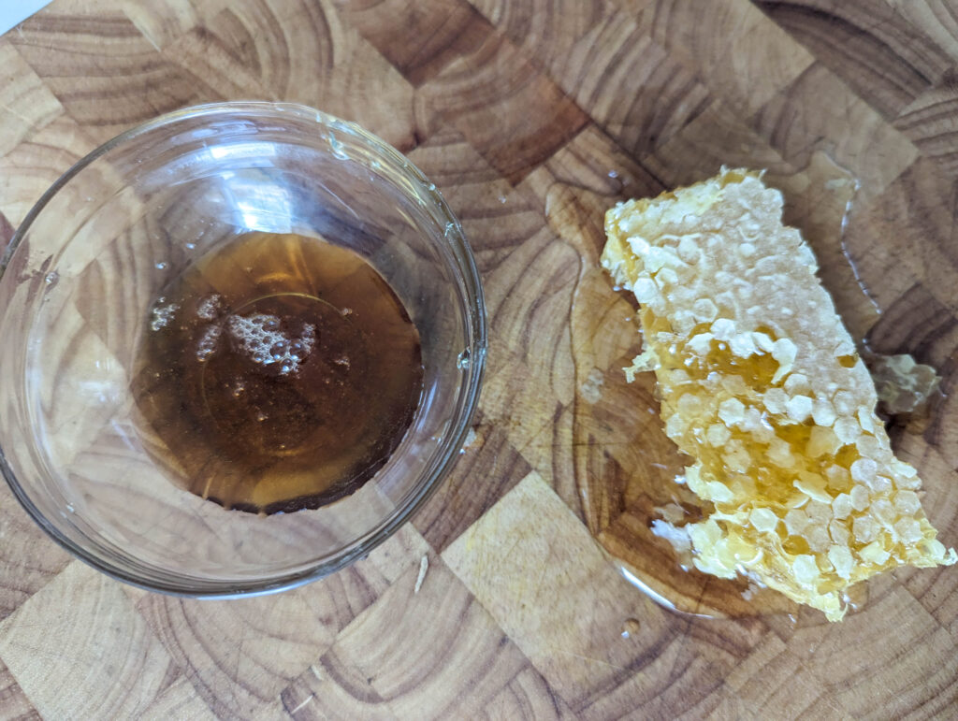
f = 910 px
- So how far away from us is point (226, 461) in this picture? [millimetres] Spell it out.
- One hundred ninety-four millimetres.
- So how far away from us is the honey in bowl at (276, 372) in this picture? [millimetres] Spell it out.
- One hundred ninety-eight millimetres.
- So how far away from us is point (523, 476) in this picture? [millimetres] Spell it out.
- One hundred ninety-six millimetres.
- So how far away from us is point (503, 528) in this picture? [millimetres] Spell it out.
- One hundred ninety-five millimetres.
- So how far away from us is point (254, 286) in this picture? [millimetres] Spell it out.
- Two hundred millimetres.
- How far apart are the honey in bowl at (276, 372) and point (523, 476) in real space, point to point? [millimetres] Spell it out.
- Fifty-eight millimetres.
